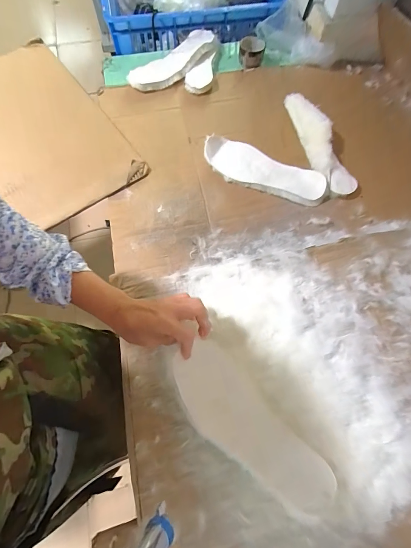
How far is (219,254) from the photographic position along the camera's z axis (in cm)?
52.3

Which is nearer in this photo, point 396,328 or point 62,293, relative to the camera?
point 62,293

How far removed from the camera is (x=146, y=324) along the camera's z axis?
35.9cm

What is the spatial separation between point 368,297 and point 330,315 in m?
0.060

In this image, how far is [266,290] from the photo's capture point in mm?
464

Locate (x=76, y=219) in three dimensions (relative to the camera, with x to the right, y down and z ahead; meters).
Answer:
(-0.249, -0.105, 0.561)

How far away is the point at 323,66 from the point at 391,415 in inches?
31.41

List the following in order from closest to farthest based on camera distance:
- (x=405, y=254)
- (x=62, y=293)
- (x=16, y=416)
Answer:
(x=16, y=416), (x=62, y=293), (x=405, y=254)

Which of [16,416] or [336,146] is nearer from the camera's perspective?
[16,416]

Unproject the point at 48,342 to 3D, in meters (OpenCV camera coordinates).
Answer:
(-0.223, 0.098, 0.412)

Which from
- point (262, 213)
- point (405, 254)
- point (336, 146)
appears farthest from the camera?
point (336, 146)

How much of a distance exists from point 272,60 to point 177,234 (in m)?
0.574

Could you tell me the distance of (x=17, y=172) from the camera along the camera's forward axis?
2.022 ft

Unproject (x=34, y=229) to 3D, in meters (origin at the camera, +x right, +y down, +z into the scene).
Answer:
(-0.208, -0.053, 0.352)

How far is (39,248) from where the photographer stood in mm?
346

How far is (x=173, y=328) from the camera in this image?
1.187 ft

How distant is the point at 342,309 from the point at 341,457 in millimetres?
196

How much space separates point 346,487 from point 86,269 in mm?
431

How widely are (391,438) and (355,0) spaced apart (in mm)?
876

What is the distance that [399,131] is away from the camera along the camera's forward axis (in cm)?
70.6

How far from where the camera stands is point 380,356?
405 mm

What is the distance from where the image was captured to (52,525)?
1.531 ft
